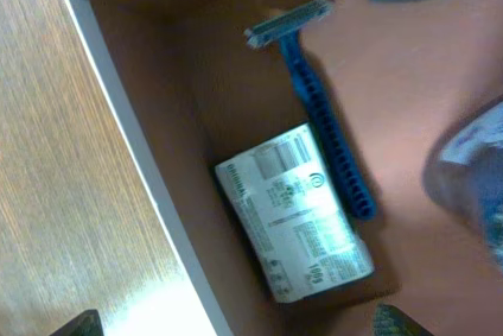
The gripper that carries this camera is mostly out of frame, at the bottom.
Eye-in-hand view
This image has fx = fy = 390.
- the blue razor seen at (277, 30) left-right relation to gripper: right
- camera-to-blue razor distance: 0.19 m
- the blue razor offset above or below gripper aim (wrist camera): up by 0.06 m
